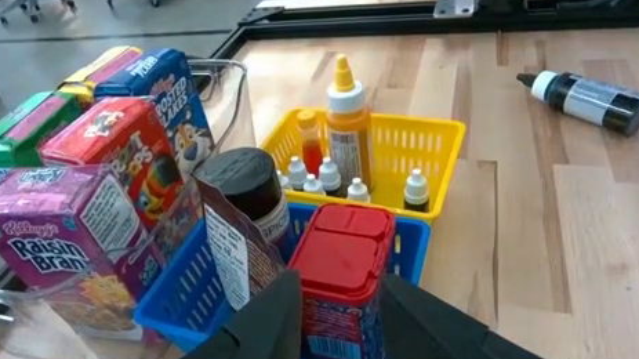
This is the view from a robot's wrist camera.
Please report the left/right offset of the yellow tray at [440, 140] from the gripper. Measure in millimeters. 100 mm to the right.
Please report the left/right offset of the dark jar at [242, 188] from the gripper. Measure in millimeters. 41 mm to the left.
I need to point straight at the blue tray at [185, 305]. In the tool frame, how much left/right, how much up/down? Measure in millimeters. 86 mm to the left / 104 mm down.
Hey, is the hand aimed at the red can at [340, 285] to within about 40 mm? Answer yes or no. No.
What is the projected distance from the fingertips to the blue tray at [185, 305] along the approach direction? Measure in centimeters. About 16.0 cm.
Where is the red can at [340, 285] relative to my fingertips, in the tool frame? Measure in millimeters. 9 mm to the right / 52 mm down / 96 mm forward.
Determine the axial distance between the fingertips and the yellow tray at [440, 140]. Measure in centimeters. About 25.4 cm.
